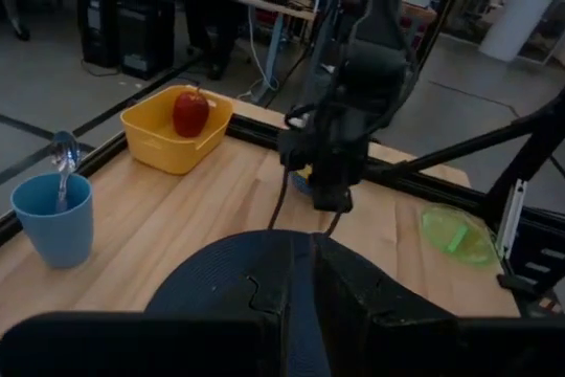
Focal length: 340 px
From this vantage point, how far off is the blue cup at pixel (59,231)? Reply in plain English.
In this image, the depth of the blue cup at pixel (59,231) is roughly 14.7 in.
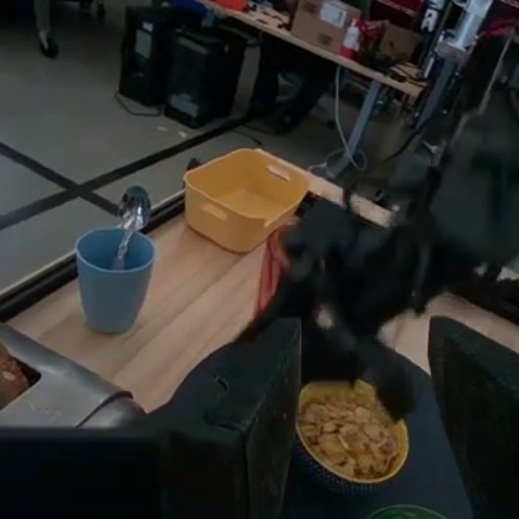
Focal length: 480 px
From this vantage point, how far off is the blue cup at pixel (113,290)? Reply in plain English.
In this image, the depth of the blue cup at pixel (113,290) is roughly 19.2 in.
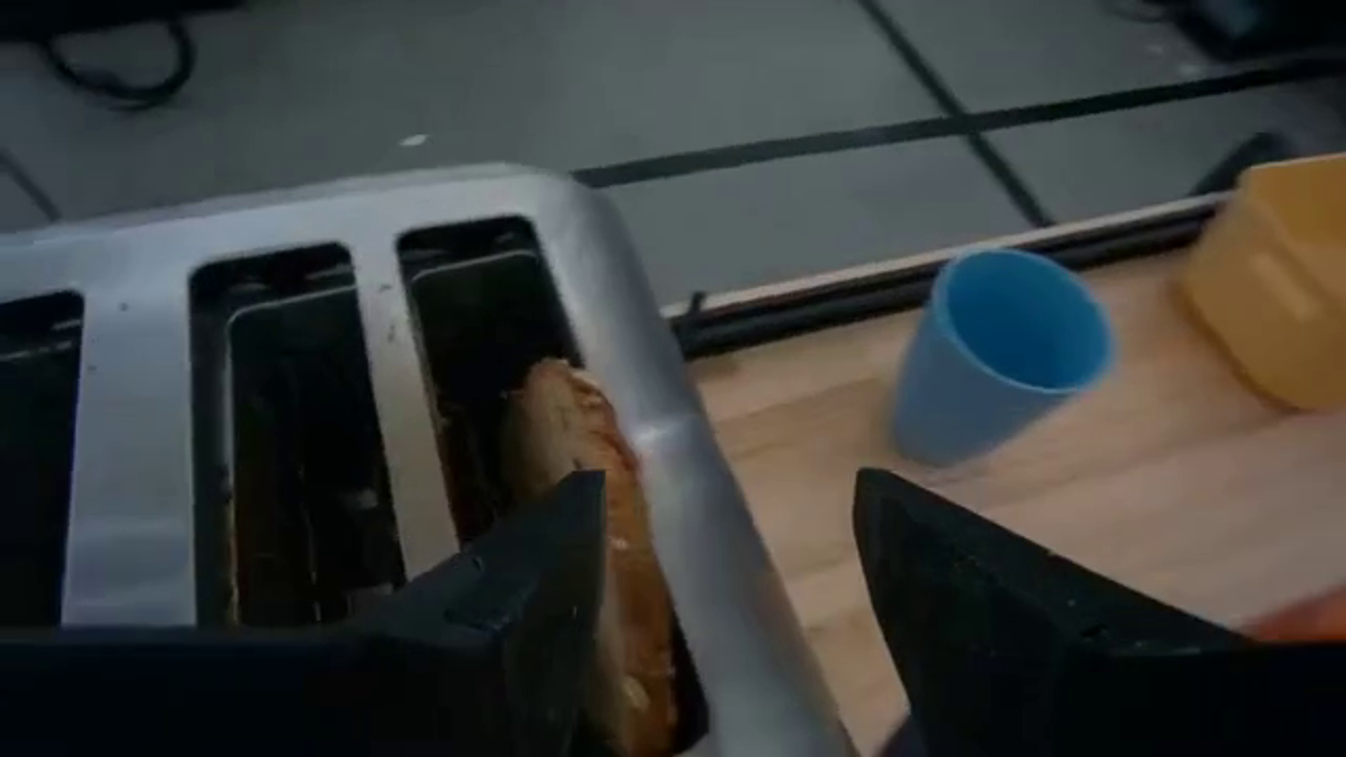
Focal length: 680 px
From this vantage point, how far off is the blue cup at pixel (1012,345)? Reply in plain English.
In this image, the depth of the blue cup at pixel (1012,345) is roughly 13.1 in.
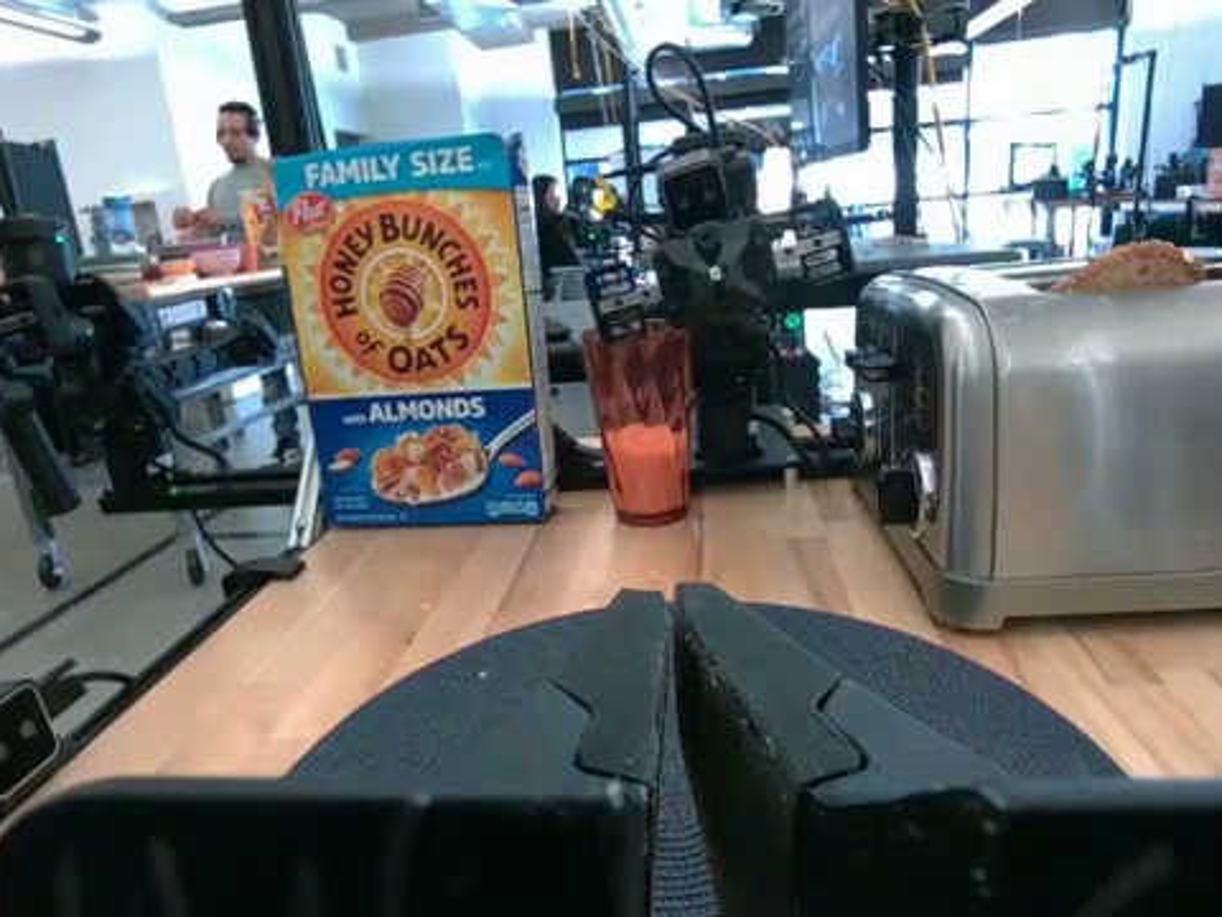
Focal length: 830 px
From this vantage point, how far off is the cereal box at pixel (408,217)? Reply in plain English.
In this image, the depth of the cereal box at pixel (408,217) is roughly 25.8 in.
